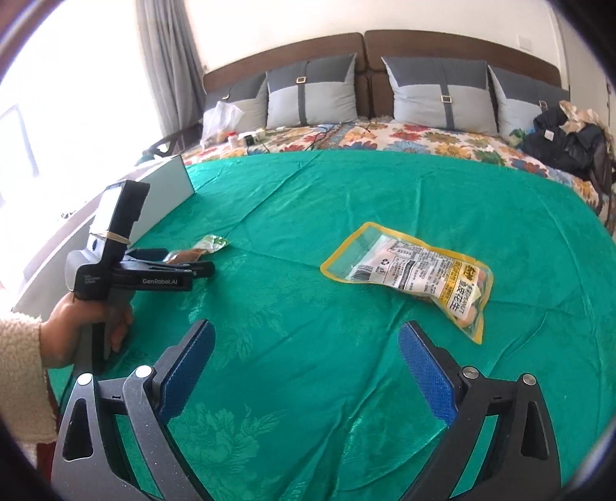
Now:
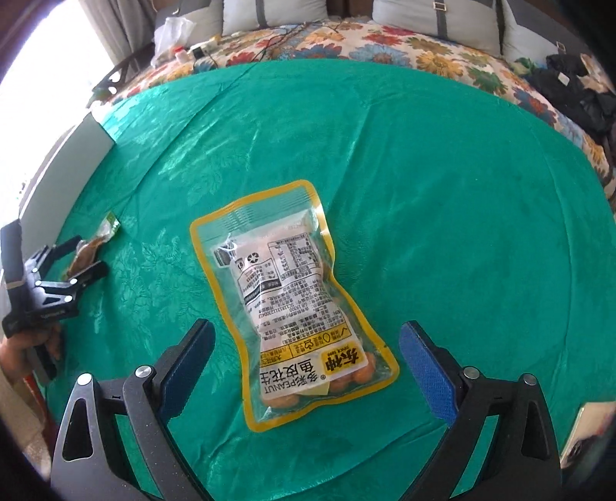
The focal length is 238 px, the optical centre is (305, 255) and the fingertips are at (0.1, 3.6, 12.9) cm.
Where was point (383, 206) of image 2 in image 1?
[446, 230]
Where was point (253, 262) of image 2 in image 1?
[388, 263]
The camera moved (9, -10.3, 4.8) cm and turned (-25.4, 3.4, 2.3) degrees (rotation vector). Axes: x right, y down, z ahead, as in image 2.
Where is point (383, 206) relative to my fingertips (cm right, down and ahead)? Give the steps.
Match in image 1: (446, 230)
Lens distortion: significant, but it mostly cancels in the depth
With the camera's turn undone = (446, 230) rotated by (25.4, -3.4, -2.3) degrees = (445, 106)
Disparity in y = 106 - 206 = -100 px
Pixels from centre = 106 - 255 = -149 px
Depth = (focal length * move down - pixels from centre * move ahead) / disparity = (238 * (-10.3) - (-149) * 4.8) / (-100) = (-2451.4 - (-715.2)) / (-100) = -1736.2 / (-100) = 17.4 cm
Right of the camera: about 6.0 cm
Down from the camera: about -3.7 cm
Offset = (right, down, depth) - fingertips = (6.0, -3.7, 17.4) - (0.1, 3.6, 12.9) = (5.9, -7.3, 4.5) cm
Between the fingers? no
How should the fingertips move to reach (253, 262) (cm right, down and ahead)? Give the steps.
Match in image 1: (388, 263)
Lens distortion: small
With the camera's turn undone = (388, 263) rotated by (25.4, -3.4, -2.3) degrees = (377, 149)
Disparity in x = 377 - 253 = 124 px
Pixels from centre = 377 - 305 = 72 px
Depth = (focal length * move right - pixels from centre * move ahead) / disparity = (238 * 9 - 72 * 4.8) / 124 = (2142 - 345.6) / 124 = 1796.4 / 124 = 14.5 cm
Right of the camera = (x - centre x) * depth / focal length = (253 - 305) * 14.5 / 238 = -3.2 cm
Down from the camera = (y - centre y) * depth / focal length = (262 - 255) * 14.5 / 238 = 0.4 cm
Offset = (right, down, depth) - fingertips = (-3.2, 0.4, 14.5) - (0.1, 3.6, 12.9) = (-3.3, -3.2, 1.6) cm
Between the fingers? no
